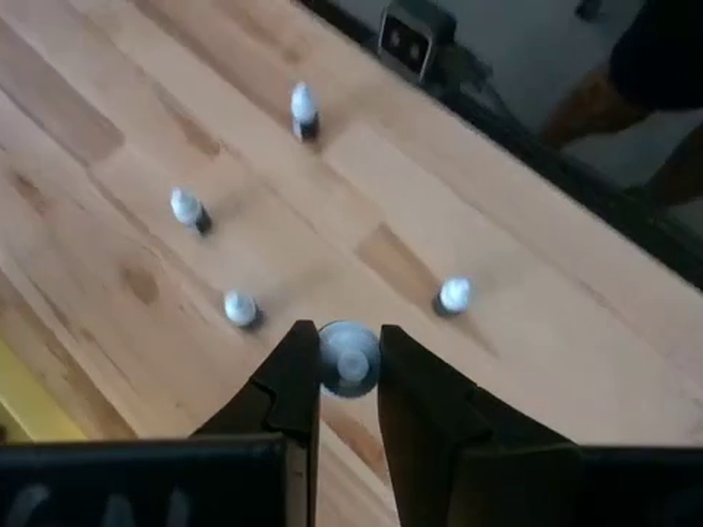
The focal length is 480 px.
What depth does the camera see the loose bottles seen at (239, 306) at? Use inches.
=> Somewhere near 10.7 in.
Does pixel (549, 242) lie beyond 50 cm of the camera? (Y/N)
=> N
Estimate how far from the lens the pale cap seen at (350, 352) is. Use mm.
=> The camera is 98 mm from the pale cap seen at (350, 352).
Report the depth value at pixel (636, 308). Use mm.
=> Maybe 317 mm.
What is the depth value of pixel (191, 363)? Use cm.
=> 30.1 cm from the camera.
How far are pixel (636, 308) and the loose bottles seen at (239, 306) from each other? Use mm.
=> 252 mm
